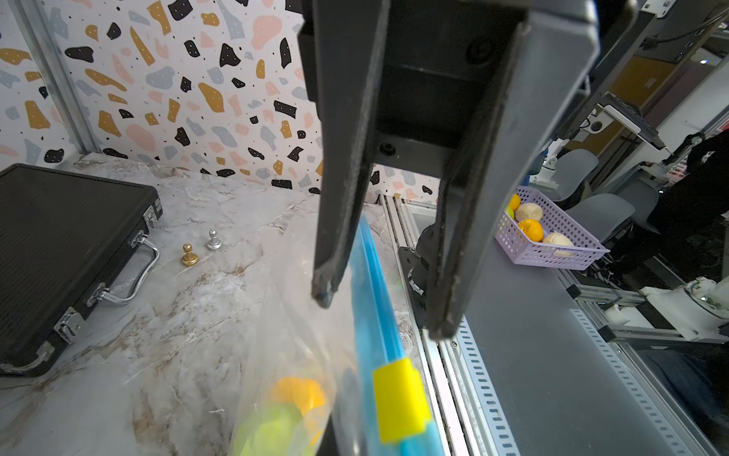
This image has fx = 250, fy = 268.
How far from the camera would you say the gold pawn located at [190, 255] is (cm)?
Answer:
44.5 centimetres.
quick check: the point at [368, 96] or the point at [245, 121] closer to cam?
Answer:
The point at [368, 96].
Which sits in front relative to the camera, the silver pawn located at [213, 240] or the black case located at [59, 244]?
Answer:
The black case.
